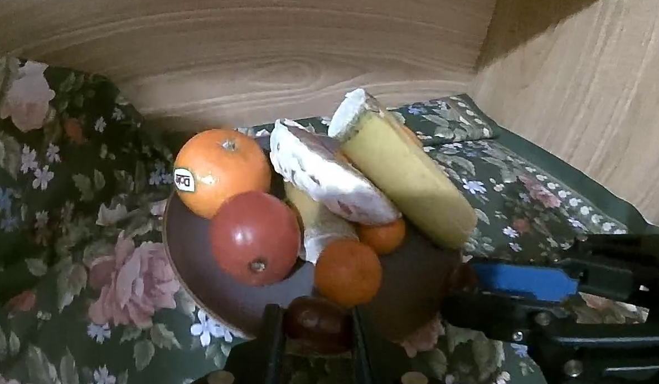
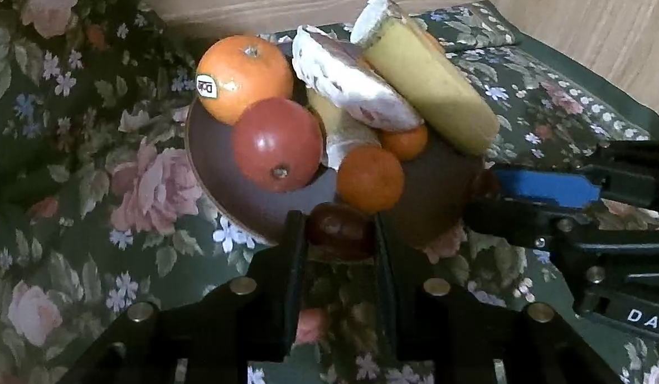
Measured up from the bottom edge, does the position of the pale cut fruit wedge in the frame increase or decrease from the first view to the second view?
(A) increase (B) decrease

A

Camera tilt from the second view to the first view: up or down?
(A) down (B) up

B

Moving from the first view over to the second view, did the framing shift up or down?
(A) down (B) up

A

